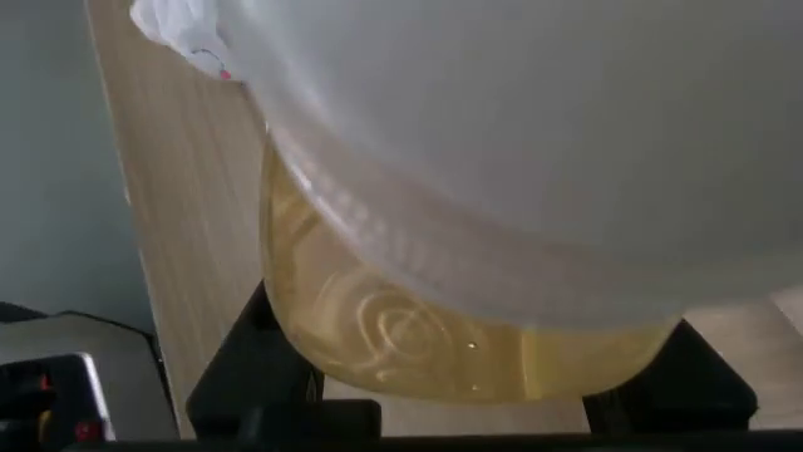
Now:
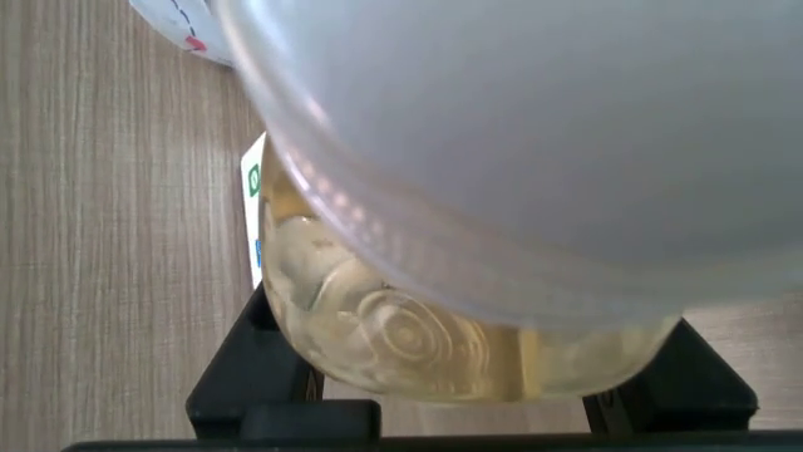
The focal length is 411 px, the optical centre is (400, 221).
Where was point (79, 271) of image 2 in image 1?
[197, 194]
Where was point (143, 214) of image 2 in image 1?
[220, 164]
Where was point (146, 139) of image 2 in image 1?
[212, 130]
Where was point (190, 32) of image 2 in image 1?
[220, 66]
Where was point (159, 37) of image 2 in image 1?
[205, 79]
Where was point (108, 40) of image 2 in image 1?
[180, 87]
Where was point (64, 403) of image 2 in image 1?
[206, 250]
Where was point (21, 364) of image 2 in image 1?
[183, 235]
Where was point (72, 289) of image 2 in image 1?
[196, 202]
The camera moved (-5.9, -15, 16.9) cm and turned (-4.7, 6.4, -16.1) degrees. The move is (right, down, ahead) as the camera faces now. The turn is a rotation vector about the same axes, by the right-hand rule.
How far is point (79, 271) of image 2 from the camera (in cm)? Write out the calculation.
Same point in image 1: (197, 194)
Lens distortion: small
Without the rotation = (197, 194) rotated by (4.7, -6.4, 16.1) degrees = (155, 91)
Shift in y = 91 - 271 = -180 px
Pixels from centre = 91 - 221 = -130 px
Depth = (focal length * move down - pixels from centre * move ahead) / shift = (411 * (-15) - (-130) * 16.9) / (-180) = (-6165 - (-2197)) / (-180) = -3968 / (-180) = 22.0 cm
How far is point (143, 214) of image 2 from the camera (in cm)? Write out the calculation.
Same point in image 1: (220, 164)
Lens distortion: small
Without the rotation = (220, 164) rotated by (4.7, -6.4, 16.1) degrees = (189, 67)
Shift in y = 67 - 214 = -147 px
Pixels from centre = 67 - 221 = -154 px
Depth = (focal length * move down - pixels from centre * move ahead) / shift = (411 * (-15) - (-154) * 16.9) / (-147) = (-6165 - (-2602.6)) / (-147) = -3562.4 / (-147) = 24.2 cm
